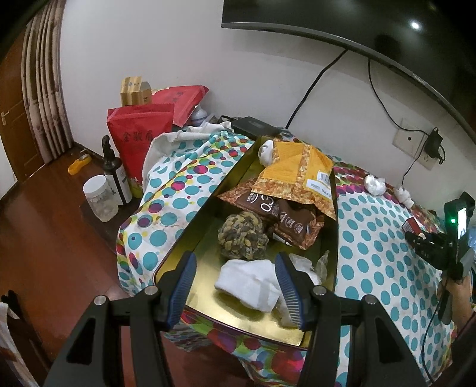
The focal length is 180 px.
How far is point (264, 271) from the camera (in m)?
0.153
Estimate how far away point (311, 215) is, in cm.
20.7
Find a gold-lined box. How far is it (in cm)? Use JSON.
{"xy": [268, 330], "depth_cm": 15.3}
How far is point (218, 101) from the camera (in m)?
0.525
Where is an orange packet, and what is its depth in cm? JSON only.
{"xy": [297, 176], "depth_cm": 22.7}
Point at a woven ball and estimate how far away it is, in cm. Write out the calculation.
Location: (241, 235)
Endpoints: (218, 244), (264, 231)
Span in pixels = √((264 − 218)² + (244 − 231)²) = 48 px
Physical span ≈ 5.0 cm
Distance from the camera = focal length × physical span ÷ span in pixels = 180 × 5.0 ÷ 48 = 18.8 cm
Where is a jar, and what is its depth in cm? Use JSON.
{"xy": [100, 198], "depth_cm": 35.6}
